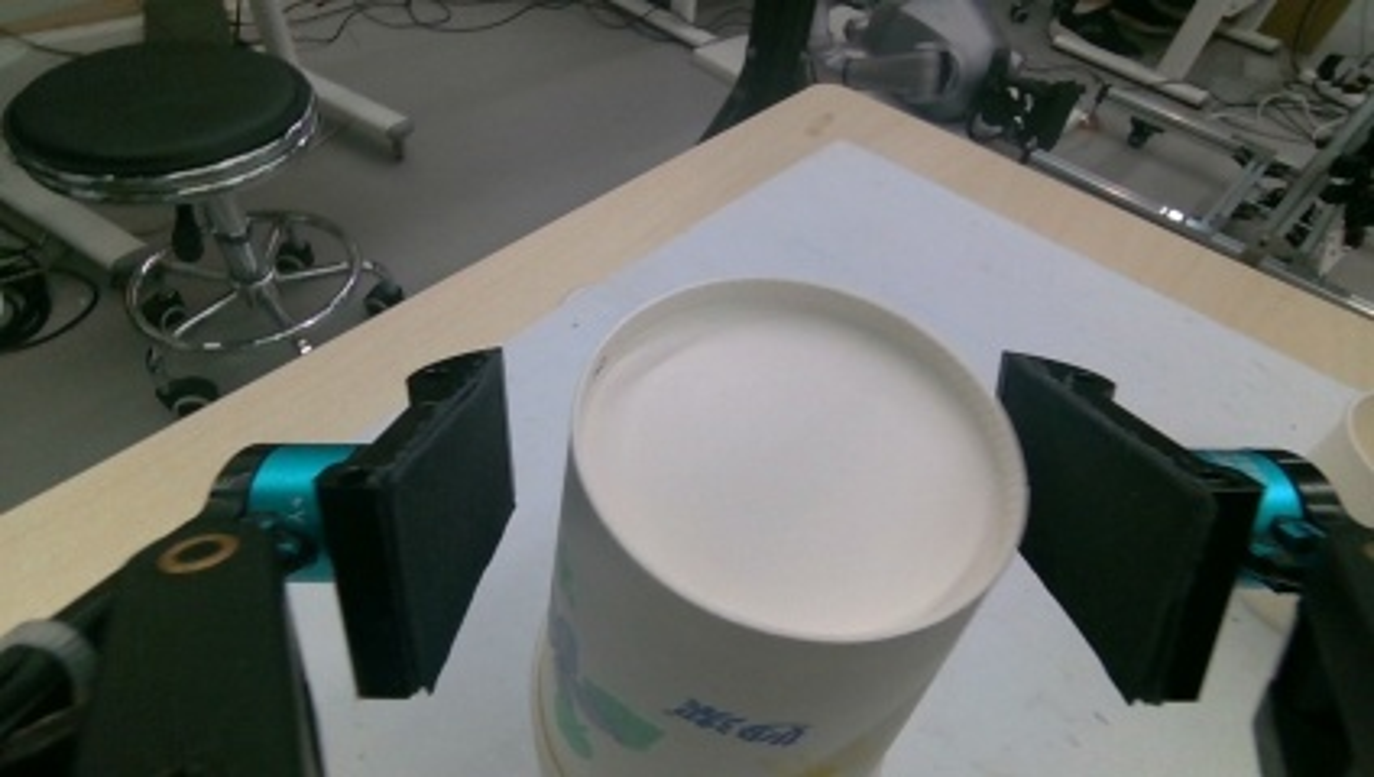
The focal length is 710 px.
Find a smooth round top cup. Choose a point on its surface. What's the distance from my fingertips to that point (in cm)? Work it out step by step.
Where the fingertips would meet: at (747, 434), depth ≈ 11.4 cm
Smooth round top cup: at (798, 454), depth ≈ 8.9 cm
Forward = object depth - fingertip depth = 8.9 - 11.4 = -2.5 cm
Right of the fingertips ≈ 0.5 cm
Down from the fingertips ≈ 0.1 cm
Distance = √(forward² + right² + down²) = √((-2.5)² + 0.5² + 0.1²) = 2.6 cm
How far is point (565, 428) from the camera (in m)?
0.30
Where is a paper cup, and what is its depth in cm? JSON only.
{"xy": [789, 526], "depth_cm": 8.3}
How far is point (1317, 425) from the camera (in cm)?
35.0
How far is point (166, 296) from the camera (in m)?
1.07
